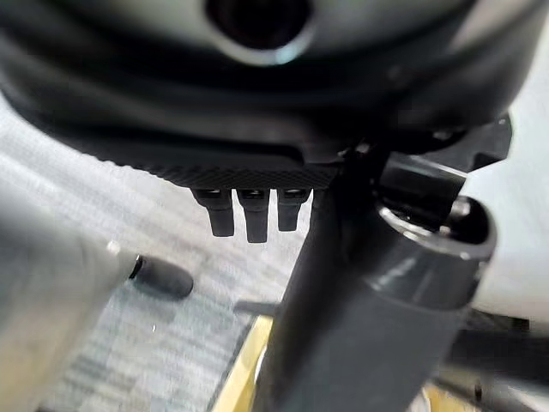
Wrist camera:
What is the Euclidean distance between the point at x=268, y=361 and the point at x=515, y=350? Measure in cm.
12.1 cm.
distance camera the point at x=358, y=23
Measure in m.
0.043 m.
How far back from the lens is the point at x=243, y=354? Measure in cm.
57.1 cm.
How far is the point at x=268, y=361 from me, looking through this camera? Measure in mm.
95 mm.
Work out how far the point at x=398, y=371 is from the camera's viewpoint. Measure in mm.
68 mm.
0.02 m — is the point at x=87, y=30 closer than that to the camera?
No.
